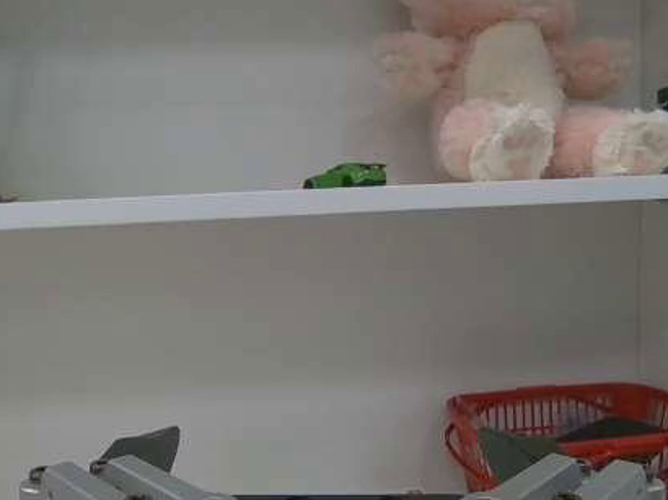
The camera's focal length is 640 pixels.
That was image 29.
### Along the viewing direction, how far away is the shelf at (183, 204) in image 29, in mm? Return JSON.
{"result_mm": 452}

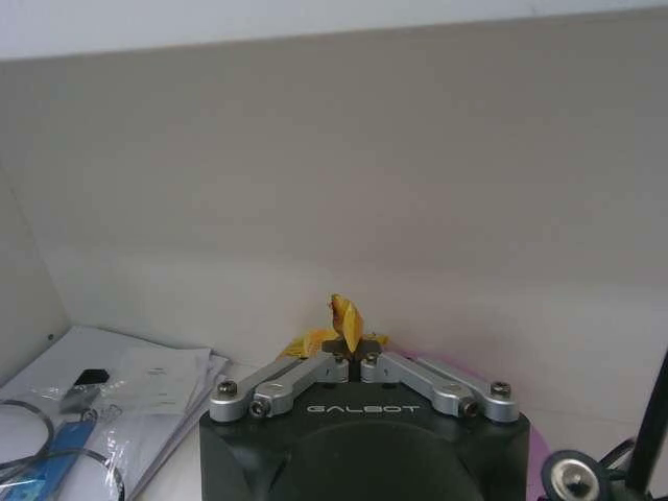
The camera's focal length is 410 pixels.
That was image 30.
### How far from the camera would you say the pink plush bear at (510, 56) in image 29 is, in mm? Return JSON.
{"result_mm": 617}

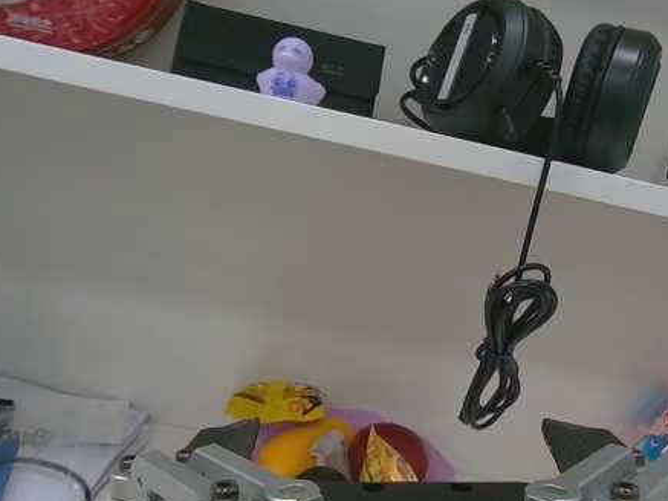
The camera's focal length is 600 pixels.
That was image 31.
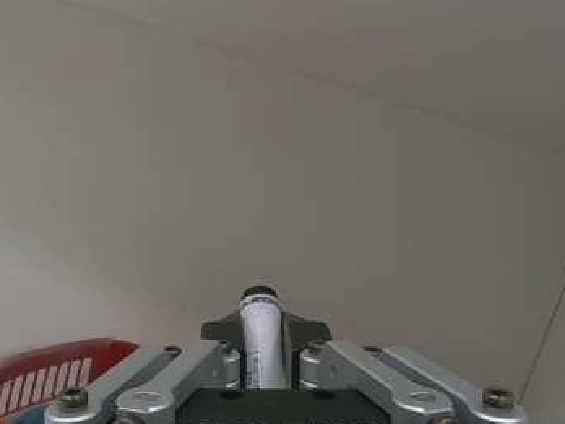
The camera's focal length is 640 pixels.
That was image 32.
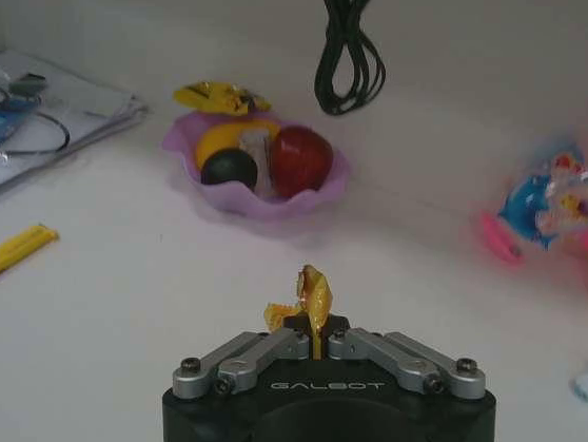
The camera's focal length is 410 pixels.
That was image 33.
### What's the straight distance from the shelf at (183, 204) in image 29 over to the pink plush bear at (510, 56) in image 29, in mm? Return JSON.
{"result_mm": 348}

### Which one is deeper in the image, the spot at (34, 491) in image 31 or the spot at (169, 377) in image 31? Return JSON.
{"result": "spot at (169, 377) in image 31"}

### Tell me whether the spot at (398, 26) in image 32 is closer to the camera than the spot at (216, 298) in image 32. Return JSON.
{"result": true}

